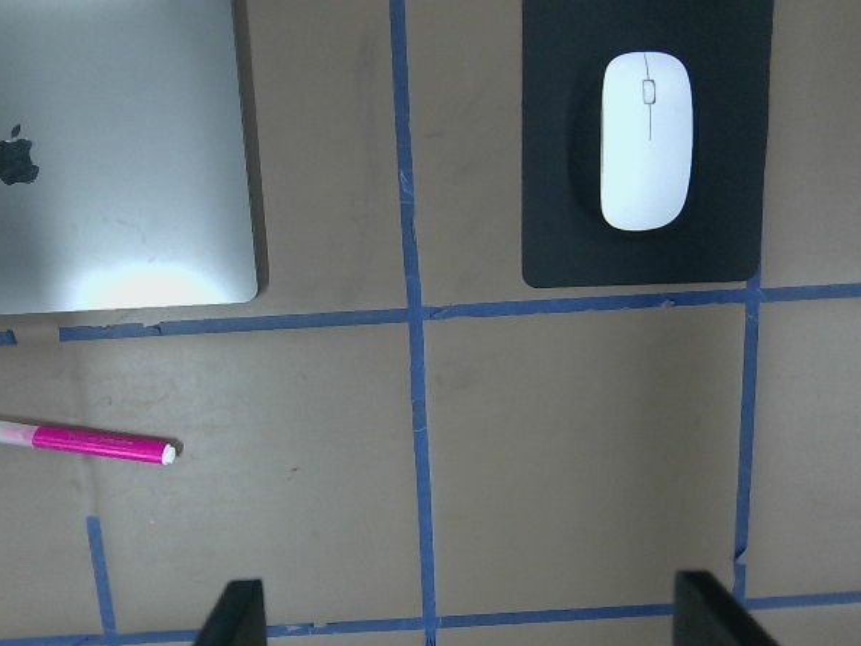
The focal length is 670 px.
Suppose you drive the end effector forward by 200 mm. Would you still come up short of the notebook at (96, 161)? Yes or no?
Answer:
yes
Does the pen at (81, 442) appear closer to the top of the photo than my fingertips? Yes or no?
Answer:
Yes.
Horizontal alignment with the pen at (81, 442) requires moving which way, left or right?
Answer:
I'm going with left.
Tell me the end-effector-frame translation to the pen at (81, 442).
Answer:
The TCP reaches the pen at (81, 442) after a tool-frame translation of 247 mm left, 39 mm down and 302 mm forward.
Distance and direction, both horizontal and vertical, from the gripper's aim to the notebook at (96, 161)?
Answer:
Shift 222 mm left and 150 mm up.
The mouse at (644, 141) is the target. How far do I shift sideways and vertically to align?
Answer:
Move the gripper 130 mm right and 161 mm up.
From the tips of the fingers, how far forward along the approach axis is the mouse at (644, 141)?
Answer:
Around 281 mm to go.
